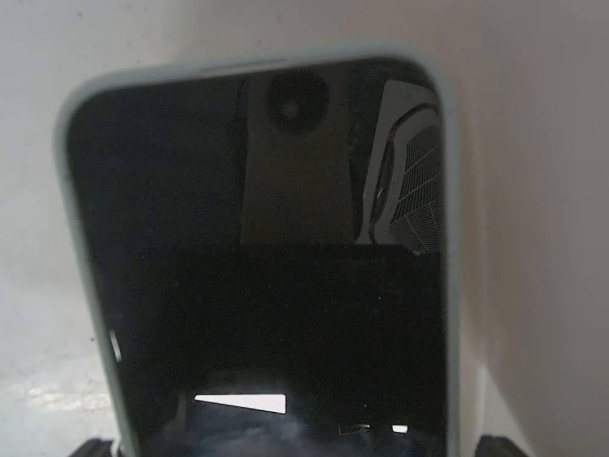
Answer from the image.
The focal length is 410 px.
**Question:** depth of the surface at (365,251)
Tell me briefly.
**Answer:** The surface at (365,251) has a depth from the camera of 3.5 inches.

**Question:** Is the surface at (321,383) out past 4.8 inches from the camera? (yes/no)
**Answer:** No.

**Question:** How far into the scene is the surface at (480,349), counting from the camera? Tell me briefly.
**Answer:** In camera coordinates, the surface at (480,349) has a depth of 5.1 inches.

